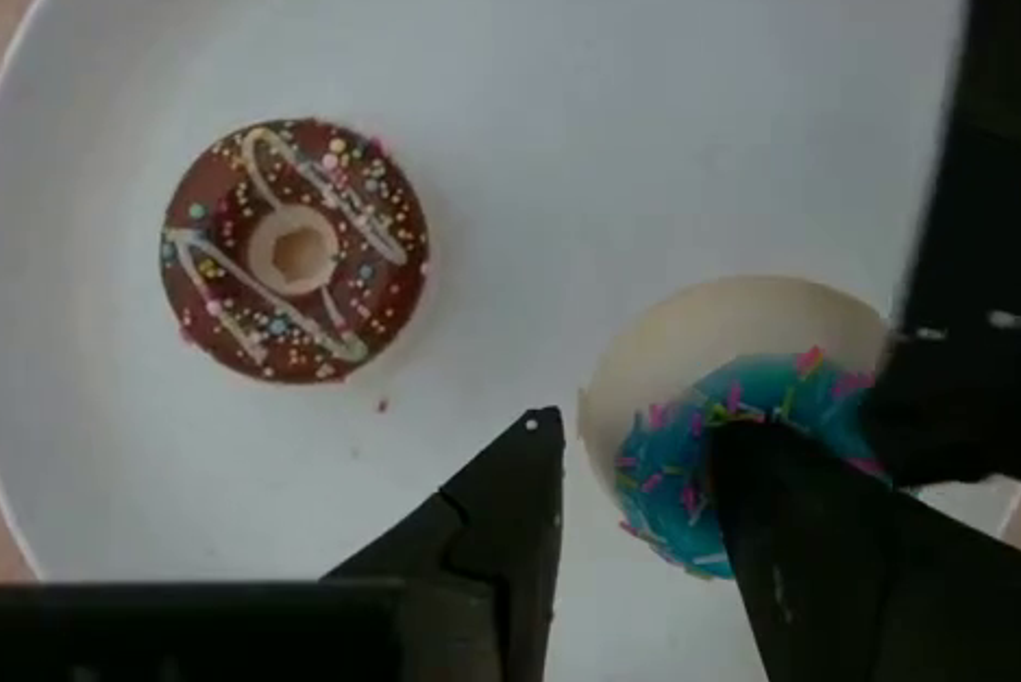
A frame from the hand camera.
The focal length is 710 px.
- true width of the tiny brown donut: 4.4 centimeters
